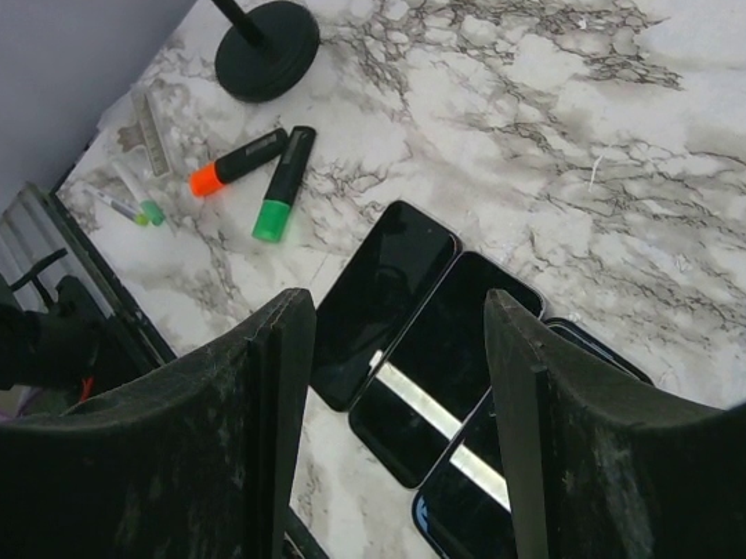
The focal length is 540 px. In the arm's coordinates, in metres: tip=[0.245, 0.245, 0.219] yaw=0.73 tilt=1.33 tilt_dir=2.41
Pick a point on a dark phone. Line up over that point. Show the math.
Dark phone: at (463, 521)
Where the gripper would land: (556, 397)
Offset right in the picture: about -0.059 m
Offset up in the picture: about -0.065 m
Picture right, in the arm's axes = (cos(yaw), sin(yaw)) = (cos(0.73), sin(0.73)) = (0.745, 0.667)
Picture up, in the arm's axes = (-sin(yaw), cos(yaw)) = (-0.667, 0.745)
Move = offset right * picture right + offset up * picture up = -0.059 * (0.745, 0.667) + (-0.065) * (-0.667, 0.745) = (-0.001, -0.088) m
Goal = tip + move = (0.245, 0.245) + (-0.001, -0.088) = (0.244, 0.157) m
Length of the move = sqrt((-0.001)^2 + (-0.088)^2) = 0.088 m
Lined up already (within 0.02 m)? 0.088 >= 0.02, so no
